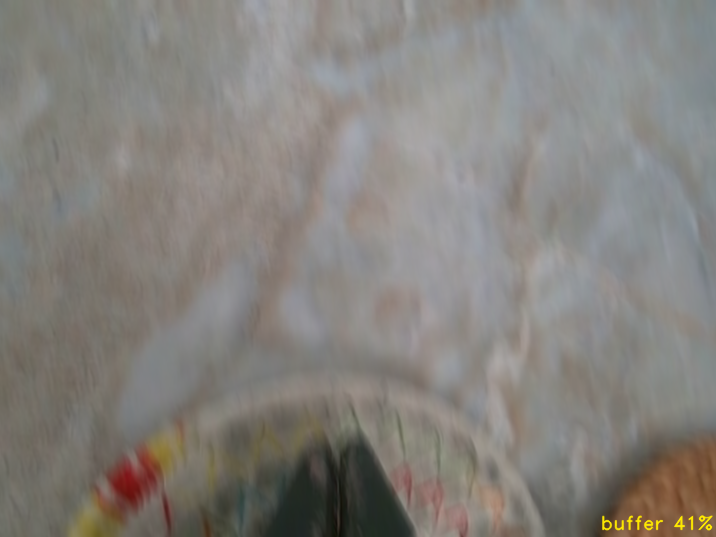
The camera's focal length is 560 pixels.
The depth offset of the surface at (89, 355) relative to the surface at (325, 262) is -2 cm.
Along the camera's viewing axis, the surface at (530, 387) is 13 cm out.
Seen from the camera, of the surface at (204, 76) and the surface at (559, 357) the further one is the surface at (559, 357).
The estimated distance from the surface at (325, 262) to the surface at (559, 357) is 6 cm.
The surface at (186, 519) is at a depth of 9 cm.
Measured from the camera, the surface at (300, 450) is 10 cm away.
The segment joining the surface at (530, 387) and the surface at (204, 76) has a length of 10 cm.
